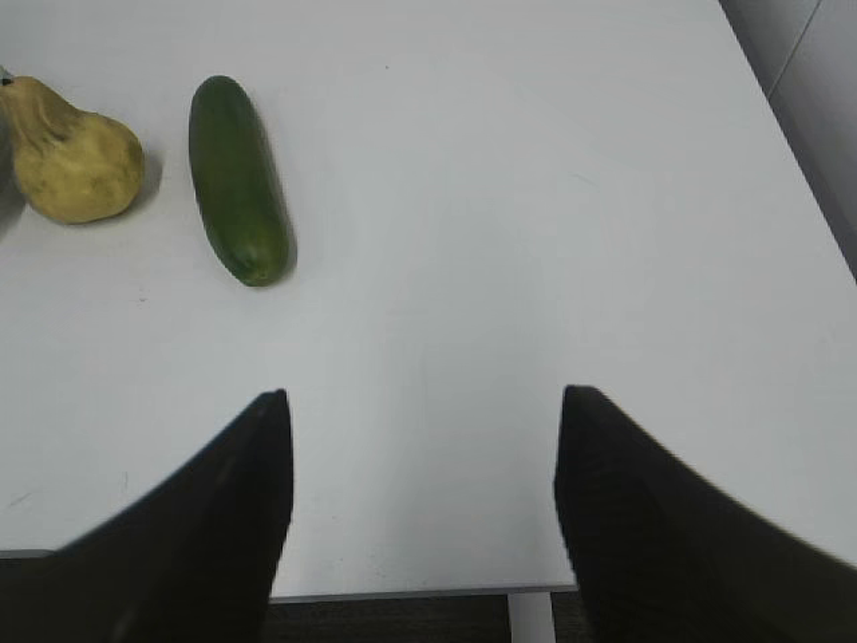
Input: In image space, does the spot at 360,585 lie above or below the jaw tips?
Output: Below.
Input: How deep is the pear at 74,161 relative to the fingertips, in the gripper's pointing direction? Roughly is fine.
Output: About 11 inches.
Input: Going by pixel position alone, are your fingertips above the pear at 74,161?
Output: No.
